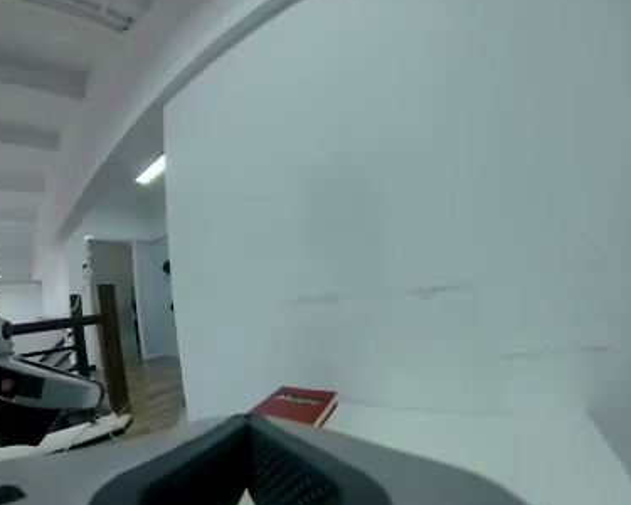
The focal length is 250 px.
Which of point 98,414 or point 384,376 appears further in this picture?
point 98,414

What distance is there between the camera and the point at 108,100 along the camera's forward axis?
1.431 meters

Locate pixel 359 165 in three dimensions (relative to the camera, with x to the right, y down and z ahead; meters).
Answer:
(0.113, -0.217, 0.657)

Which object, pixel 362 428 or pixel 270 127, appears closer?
pixel 362 428

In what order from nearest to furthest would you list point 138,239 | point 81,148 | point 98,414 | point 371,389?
1. point 371,389
2. point 98,414
3. point 81,148
4. point 138,239

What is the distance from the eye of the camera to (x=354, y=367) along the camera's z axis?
0.616 m

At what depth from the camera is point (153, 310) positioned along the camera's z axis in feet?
12.067

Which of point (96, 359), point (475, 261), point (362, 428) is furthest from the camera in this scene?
point (96, 359)

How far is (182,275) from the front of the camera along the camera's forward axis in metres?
0.940

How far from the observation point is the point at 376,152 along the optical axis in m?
0.641

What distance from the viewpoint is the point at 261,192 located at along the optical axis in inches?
30.88

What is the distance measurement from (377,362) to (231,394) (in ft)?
1.783

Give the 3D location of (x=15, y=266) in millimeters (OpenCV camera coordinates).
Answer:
(-5007, -13, 2460)

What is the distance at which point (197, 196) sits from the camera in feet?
3.030

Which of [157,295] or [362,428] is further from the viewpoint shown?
[157,295]

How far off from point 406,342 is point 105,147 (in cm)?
208.2

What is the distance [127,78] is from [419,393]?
2258 mm

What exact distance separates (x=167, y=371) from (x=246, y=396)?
3.032 metres

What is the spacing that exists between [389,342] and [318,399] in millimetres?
219

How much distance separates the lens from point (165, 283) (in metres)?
3.738

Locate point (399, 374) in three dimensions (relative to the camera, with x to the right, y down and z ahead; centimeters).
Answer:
(21.1, 27.8, 56.9)

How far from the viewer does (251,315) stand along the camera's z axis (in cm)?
76.9

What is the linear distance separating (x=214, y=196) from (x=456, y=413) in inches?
38.27
